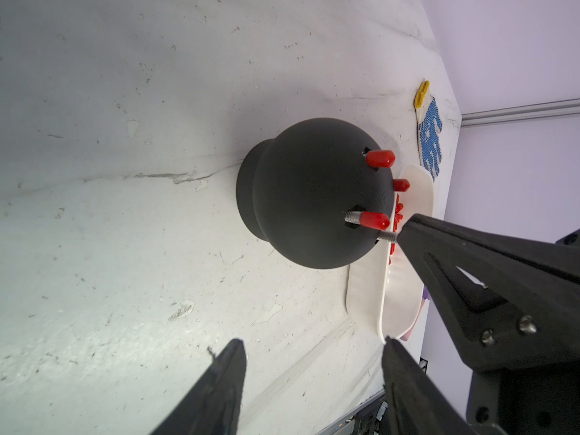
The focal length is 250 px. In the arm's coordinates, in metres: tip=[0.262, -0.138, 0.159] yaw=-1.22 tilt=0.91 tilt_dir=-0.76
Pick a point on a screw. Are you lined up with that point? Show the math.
Screw: pixel (528, 328)
Where the gripper would land if lowered vertically: (178, 271)
Error right in the image ≈ 0.066 m
Error up in the image ≈ 0.003 m
Image right, in the arm's axes = (cos(yaw), sin(yaw)) = (cos(-1.22), sin(-1.22)) = (0.344, -0.939)
Image up, in the arm's axes = (-sin(yaw), cos(yaw)) = (0.939, 0.344)
Move = error right × image right + error up × image up = 0.066 × (0.344, -0.939) + 0.003 × (0.939, 0.344) = (0.026, -0.061) m
Goal = tip + move = (0.262, -0.138) + (0.026, -0.061) = (0.288, -0.199) m
Distance to move = √(0.026² + (-0.061)²) = 0.066 m
Lined up (within 0.02 m)? 0.066 ≥ 0.02, so no
